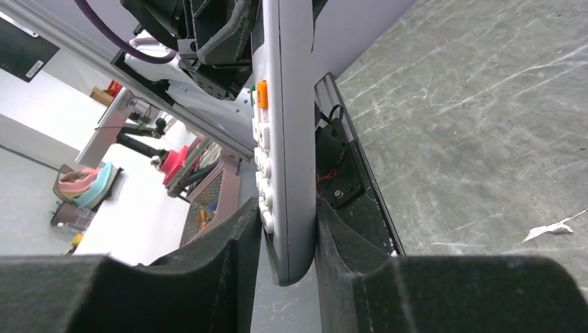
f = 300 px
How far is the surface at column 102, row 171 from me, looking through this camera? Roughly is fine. Around 2731 millimeters
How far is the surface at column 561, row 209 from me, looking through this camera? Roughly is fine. Around 243 millimeters
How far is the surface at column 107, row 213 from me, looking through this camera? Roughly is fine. Around 2579 millimeters
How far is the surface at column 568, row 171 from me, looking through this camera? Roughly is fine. Around 253 millimeters
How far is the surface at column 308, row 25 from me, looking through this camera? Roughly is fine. Around 107 millimeters
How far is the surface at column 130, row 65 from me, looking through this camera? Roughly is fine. Around 450 millimeters
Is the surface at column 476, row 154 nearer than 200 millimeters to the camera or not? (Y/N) N
